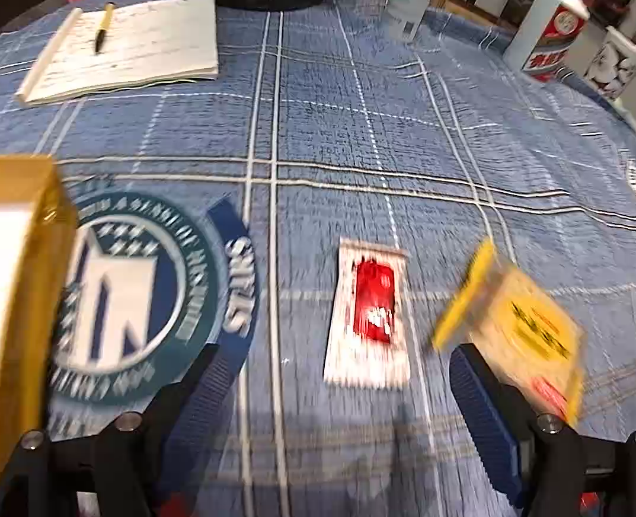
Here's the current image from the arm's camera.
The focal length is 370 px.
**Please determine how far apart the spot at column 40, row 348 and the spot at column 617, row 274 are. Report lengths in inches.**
15.7 in

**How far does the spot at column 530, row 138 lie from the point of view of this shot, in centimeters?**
It's roughly 31.3 cm from the lens.

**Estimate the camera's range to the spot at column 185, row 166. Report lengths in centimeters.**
The depth is 20.4 cm.

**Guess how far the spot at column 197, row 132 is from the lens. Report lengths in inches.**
Roughly 8.7 in from the viewpoint.

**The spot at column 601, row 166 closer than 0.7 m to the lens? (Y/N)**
Y

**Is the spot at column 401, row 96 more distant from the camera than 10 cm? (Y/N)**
Y

